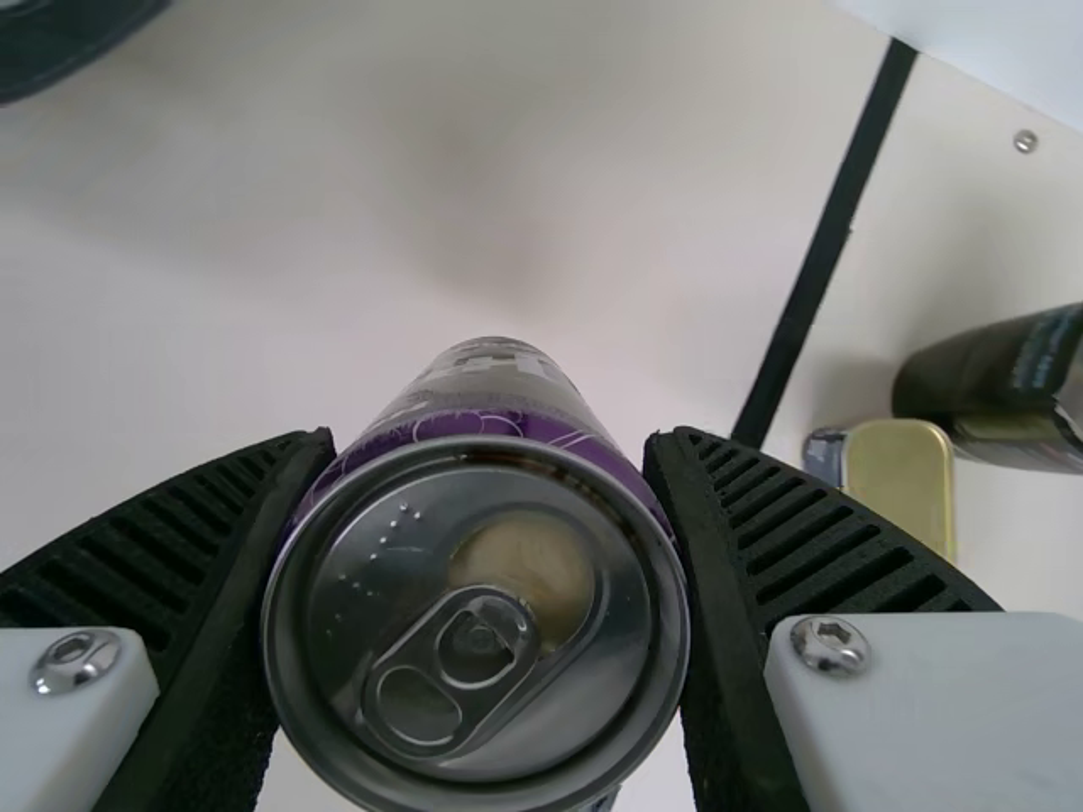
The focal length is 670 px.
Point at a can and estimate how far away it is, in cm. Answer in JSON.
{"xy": [476, 608], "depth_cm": 8.3}
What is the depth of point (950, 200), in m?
0.379
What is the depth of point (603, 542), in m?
0.086
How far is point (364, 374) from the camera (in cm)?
34.3
